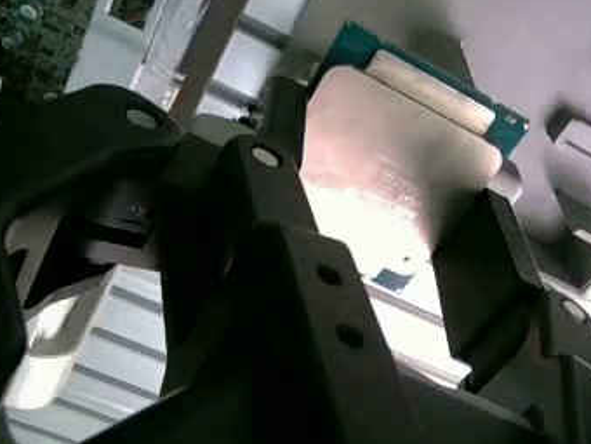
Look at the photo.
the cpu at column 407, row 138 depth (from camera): 147mm.
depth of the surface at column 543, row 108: 354mm.
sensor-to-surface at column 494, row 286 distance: 135mm.
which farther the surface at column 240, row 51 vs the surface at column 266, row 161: The surface at column 240, row 51.
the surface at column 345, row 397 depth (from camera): 71mm.
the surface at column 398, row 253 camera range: 161mm.
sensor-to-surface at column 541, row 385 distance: 102mm.
